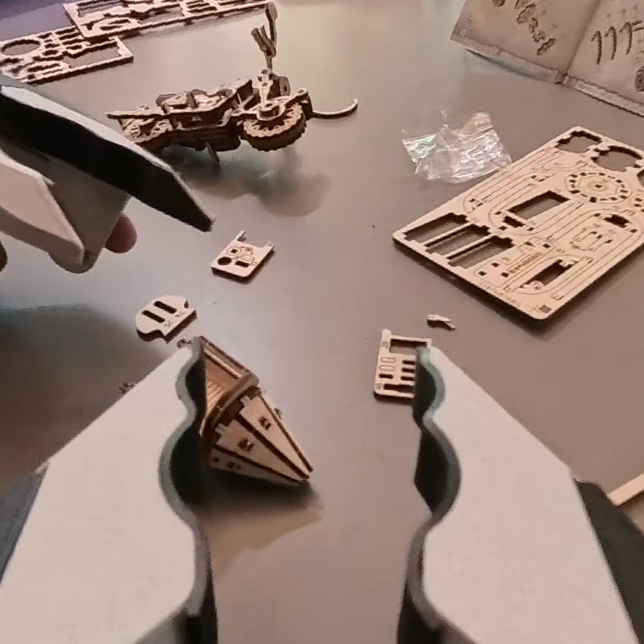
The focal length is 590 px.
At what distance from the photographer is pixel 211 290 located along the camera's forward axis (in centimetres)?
28.8

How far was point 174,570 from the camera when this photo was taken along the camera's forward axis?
0.07 meters

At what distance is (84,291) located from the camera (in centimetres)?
29.1

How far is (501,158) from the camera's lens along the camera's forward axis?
353mm

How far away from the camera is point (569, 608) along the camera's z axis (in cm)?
6.7

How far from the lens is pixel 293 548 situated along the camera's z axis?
0.624 ft

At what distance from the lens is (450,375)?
0.387 feet

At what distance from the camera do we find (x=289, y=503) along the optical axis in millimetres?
203

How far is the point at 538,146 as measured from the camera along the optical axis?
0.38m
